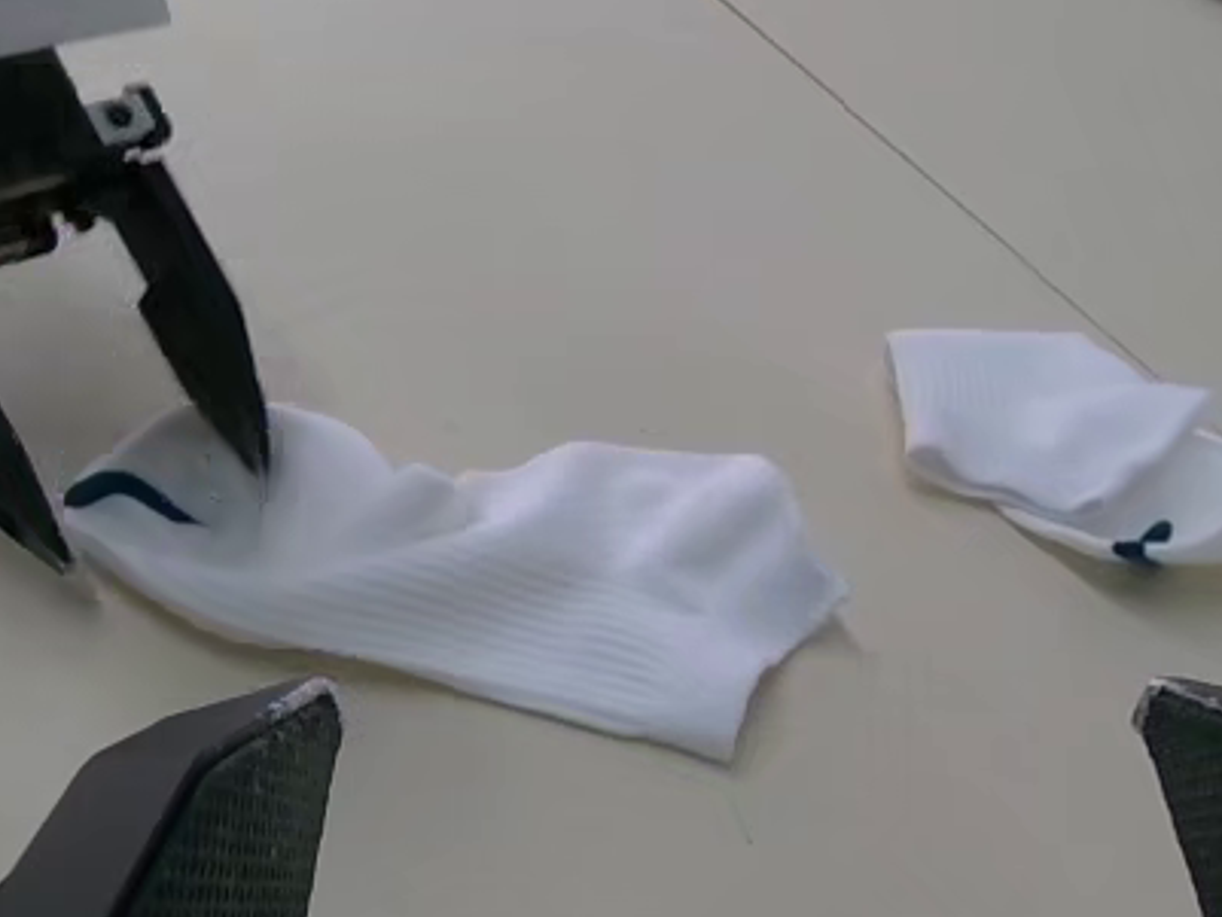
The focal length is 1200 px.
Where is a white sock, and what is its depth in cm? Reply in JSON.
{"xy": [604, 586], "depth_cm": 28.9}
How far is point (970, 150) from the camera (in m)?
0.50
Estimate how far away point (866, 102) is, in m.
0.52
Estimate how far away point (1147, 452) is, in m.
0.35
